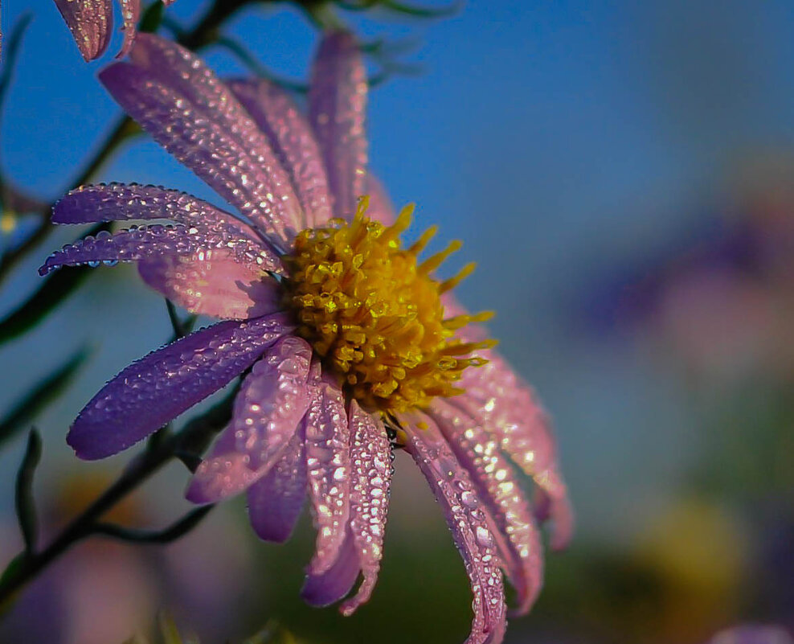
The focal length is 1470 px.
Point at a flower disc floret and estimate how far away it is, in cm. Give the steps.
Location: (379, 311)
Endpoints: (317, 229), (444, 396)
Size in the image = √((444 - 317)² + (396 - 229)²) = 210 px
Physical size ≈ 1.1 cm
Depth = focal length × physical size / size in the image = 1470 × 1.1 / 210 = 7.7 cm
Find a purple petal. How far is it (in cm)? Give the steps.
Location: (169, 384)
Endpoints: (70, 444), (282, 317)
Size in the image = √((282 - 70)² + (444 - 317)²) = 247 px
Physical size ≈ 1.1 cm
Depth = focal length × physical size / size in the image = 1470 × 1.1 / 247 = 6.5 cm
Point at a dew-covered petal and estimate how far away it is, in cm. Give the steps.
Location: (163, 210)
Endpoints: (60, 198), (277, 258)
Size in the image = √((277 - 60)² + (258 - 198)²) = 225 px
Physical size ≈ 1.1 cm
Depth = focal length × physical size / size in the image = 1470 × 1.1 / 225 = 7.2 cm
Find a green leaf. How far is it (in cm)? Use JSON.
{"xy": [27, 492], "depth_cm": 7.4}
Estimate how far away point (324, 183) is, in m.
0.085
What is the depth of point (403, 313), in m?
0.079
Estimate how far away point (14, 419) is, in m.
0.086
